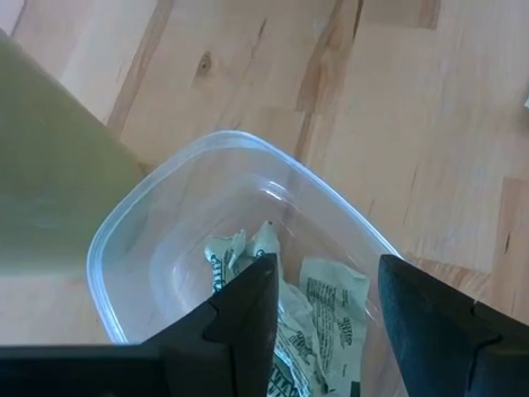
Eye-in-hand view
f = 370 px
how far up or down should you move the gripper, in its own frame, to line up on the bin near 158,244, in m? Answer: It's 0.027 m down.
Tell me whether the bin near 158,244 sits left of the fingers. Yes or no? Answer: Yes
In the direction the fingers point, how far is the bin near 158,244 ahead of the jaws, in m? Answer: 0.074 m ahead.
